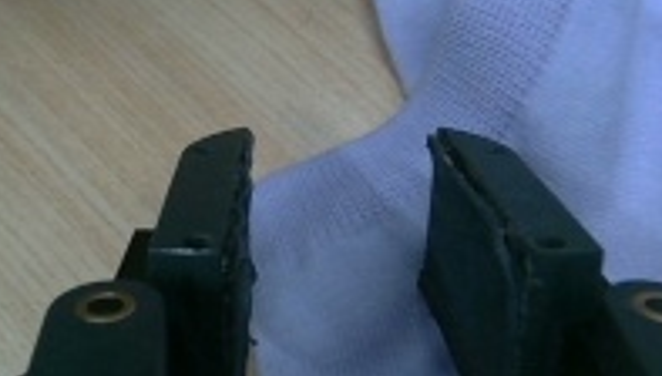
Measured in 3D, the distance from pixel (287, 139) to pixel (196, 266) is 5.9 centimetres.
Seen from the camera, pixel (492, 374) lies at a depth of 8.1 centimetres.
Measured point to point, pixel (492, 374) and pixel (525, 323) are 1.0 centimetres apart.
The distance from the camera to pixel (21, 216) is 12.4 centimetres.
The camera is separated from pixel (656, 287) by 7.4 centimetres.
